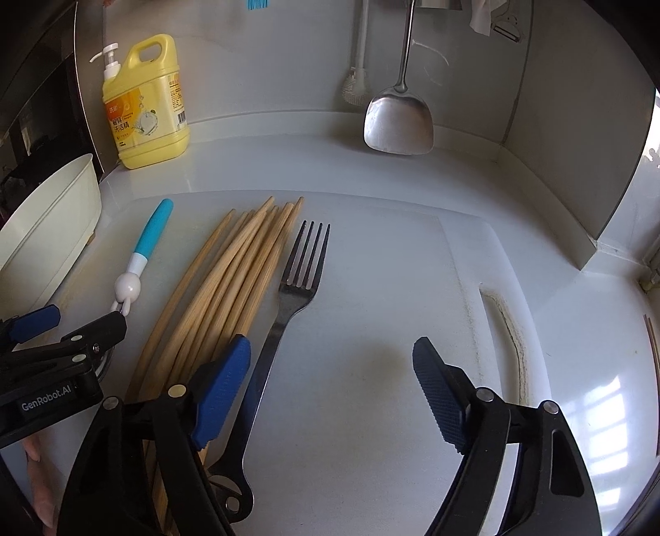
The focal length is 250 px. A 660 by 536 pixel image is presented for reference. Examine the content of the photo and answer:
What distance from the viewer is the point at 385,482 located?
8.4cm

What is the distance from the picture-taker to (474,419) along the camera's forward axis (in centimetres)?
6.1

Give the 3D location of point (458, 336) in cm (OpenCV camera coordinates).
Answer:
(7.3, 3.2, 13.1)

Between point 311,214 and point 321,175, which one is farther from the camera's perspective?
point 321,175

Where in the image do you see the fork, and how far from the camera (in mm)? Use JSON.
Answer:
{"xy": [289, 297], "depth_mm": 140}

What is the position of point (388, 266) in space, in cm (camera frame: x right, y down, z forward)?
(3.7, -1.0, 16.2)

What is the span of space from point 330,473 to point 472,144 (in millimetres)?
473

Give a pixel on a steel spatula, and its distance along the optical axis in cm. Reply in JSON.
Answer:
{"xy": [398, 120], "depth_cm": 26.8}

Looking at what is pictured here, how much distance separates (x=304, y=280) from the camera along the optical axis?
0.149 m

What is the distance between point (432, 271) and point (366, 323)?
0.206 ft

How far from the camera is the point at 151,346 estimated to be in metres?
0.113

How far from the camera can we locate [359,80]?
0.911 feet

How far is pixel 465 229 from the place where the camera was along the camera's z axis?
195 mm

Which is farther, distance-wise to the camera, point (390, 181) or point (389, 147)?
point (389, 147)

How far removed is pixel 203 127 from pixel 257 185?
0.233 m

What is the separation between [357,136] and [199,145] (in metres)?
0.261

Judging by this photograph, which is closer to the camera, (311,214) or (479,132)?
(311,214)

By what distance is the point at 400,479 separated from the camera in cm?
8.4

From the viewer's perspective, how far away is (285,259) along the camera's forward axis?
16.1 centimetres
